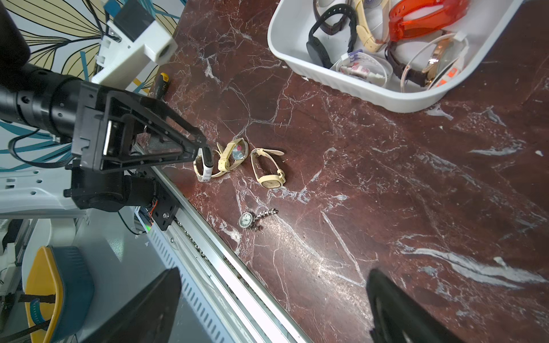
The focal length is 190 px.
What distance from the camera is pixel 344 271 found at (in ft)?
0.803

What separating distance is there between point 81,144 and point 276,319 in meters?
0.303

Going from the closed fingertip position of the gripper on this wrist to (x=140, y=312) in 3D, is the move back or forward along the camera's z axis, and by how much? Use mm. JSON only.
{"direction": "back", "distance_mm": 25}

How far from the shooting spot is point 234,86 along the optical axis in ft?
1.298

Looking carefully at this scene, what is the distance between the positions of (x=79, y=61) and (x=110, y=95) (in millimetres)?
533

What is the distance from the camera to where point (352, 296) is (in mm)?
236

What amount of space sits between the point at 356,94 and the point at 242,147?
0.199 metres

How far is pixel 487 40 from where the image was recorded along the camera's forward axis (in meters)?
0.159

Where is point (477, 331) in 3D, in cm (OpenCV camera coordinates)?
(19.6, 14.3, 18.2)

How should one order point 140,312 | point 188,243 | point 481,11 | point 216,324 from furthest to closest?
point 188,243 → point 216,324 → point 481,11 → point 140,312

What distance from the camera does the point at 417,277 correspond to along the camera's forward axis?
20.9cm

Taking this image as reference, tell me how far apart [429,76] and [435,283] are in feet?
0.672

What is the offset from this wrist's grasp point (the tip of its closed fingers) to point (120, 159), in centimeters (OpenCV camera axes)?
(-13.4, -5.8, 7.7)

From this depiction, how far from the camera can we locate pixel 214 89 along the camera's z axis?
42.5 cm

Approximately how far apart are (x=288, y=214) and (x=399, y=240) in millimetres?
141

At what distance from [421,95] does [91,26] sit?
0.720 m

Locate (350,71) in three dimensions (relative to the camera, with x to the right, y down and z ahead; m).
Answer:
(0.104, -0.116, 0.246)

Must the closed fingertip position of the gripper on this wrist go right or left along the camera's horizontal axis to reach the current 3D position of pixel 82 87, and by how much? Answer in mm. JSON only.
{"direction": "left", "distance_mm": 162}

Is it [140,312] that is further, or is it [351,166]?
[351,166]

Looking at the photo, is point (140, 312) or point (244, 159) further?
point (244, 159)

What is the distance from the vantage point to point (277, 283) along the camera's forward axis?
0.286 metres

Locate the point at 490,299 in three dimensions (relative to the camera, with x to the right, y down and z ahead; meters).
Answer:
(0.208, 0.114, 0.181)

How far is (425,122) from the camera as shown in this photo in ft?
0.743

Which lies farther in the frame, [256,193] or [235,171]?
[235,171]

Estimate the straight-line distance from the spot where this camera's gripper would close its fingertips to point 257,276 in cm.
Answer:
23.6

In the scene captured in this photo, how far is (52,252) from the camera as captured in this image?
549mm

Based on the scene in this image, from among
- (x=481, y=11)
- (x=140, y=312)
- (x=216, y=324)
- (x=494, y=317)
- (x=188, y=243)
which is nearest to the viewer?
(x=140, y=312)
